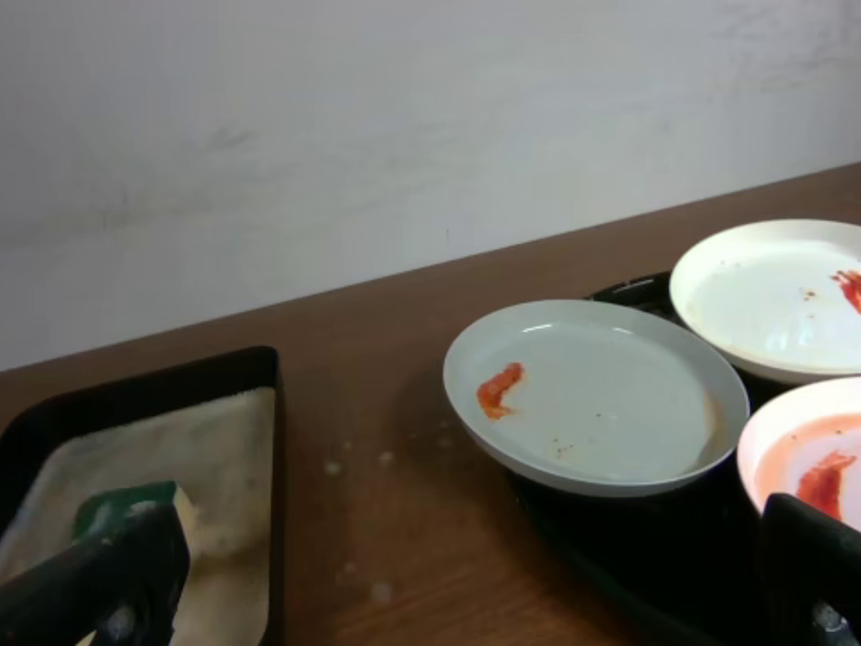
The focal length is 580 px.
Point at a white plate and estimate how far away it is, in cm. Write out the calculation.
Pixel: (626, 401)
Edges: (443, 373), (743, 424)
Span in the image = √((743 - 443)² + (424 - 373)²) = 304 px
Real span ≈ 18.1 cm
Distance from the camera = focal length · real span / span in the image = 580 · 18.1 / 304 = 34.5 cm
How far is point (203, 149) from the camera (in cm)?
52.2
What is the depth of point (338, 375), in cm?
46.8
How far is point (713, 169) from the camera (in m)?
0.685
